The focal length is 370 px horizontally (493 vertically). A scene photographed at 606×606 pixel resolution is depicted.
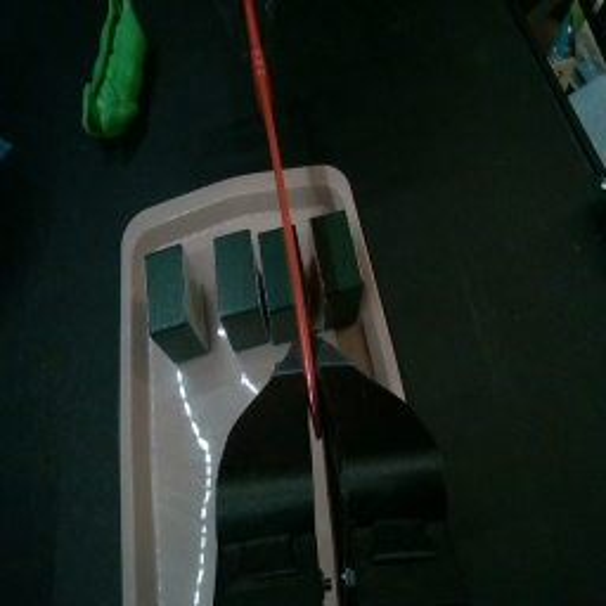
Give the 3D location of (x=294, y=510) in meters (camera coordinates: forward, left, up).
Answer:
(0.070, 0.002, -0.029)

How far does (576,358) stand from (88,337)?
0.324 metres

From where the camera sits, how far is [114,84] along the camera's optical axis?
0.302m

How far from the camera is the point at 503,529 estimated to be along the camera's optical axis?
21.1cm

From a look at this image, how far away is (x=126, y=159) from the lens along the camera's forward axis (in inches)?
11.67

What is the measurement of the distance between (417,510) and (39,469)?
0.247m

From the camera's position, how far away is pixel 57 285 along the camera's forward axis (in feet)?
0.864

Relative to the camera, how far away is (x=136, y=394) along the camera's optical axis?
0.229 meters

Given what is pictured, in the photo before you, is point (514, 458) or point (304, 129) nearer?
point (514, 458)

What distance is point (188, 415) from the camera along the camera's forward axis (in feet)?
0.757

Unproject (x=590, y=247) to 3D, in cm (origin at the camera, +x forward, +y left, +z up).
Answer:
(26.1, -20.4, 3.1)

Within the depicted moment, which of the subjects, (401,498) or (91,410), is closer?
(401,498)

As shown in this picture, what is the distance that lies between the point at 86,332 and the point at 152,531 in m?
0.112

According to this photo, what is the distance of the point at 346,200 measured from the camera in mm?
266

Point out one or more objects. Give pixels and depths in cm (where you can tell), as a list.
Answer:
- tray (147, 356): 24.3 cm
- knife (278, 166)

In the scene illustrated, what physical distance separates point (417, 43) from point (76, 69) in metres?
0.305

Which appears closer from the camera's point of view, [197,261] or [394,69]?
[197,261]

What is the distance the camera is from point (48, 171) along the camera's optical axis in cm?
29.5
